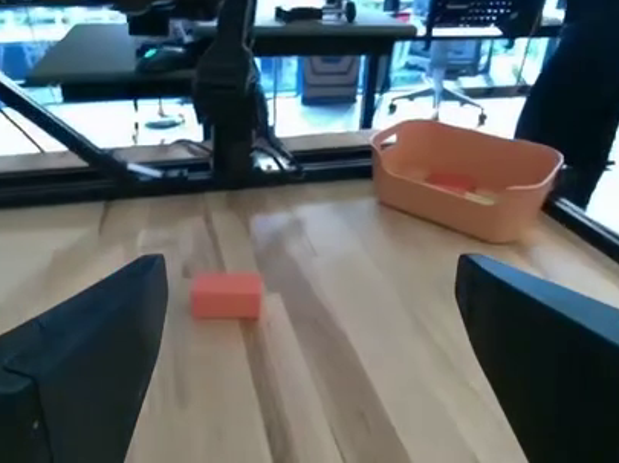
**Question:** Would you say the orange block at <225, 294> is less than 53 cm from the gripper's fingertips?
**Answer:** Yes

